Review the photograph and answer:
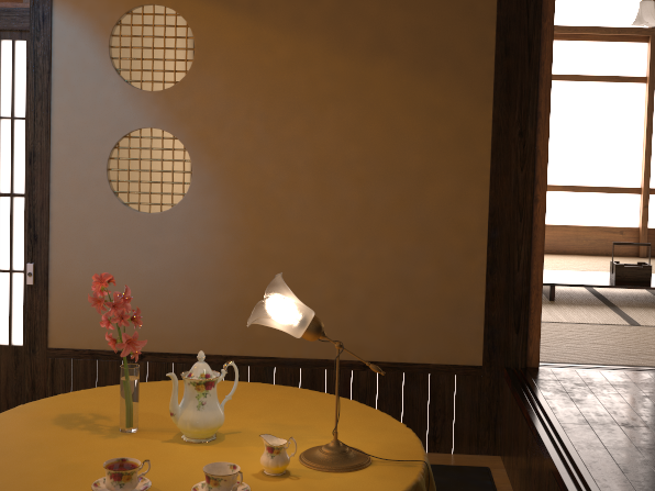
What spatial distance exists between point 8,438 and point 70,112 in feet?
7.56

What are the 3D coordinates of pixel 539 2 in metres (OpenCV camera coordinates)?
(1.00, -1.15, 4.54)

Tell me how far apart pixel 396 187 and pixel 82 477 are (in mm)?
2531

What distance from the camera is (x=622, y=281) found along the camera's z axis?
6.71 m

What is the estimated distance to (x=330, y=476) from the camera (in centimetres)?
257

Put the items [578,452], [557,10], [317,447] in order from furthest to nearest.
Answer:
[557,10], [578,452], [317,447]

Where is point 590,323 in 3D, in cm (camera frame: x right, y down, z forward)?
(157, 46, 587)

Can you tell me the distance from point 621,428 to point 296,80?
7.02ft

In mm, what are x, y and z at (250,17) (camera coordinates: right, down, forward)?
(-373, -1098, 4619)

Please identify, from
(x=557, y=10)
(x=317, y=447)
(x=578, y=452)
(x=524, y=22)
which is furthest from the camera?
(x=557, y=10)

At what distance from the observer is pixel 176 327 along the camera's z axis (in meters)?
4.83

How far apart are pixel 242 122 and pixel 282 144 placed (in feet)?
0.74

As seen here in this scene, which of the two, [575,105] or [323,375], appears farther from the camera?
[575,105]

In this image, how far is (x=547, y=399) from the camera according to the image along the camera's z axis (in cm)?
424

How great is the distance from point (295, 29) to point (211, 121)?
1.97 ft

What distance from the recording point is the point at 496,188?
466 centimetres

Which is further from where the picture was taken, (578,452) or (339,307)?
(339,307)

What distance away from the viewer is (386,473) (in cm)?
260

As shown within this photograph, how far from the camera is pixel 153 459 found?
2650mm

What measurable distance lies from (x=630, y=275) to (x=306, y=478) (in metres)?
4.73

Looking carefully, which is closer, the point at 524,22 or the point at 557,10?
the point at 524,22

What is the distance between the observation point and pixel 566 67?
506 inches

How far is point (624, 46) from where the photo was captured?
12.8 metres
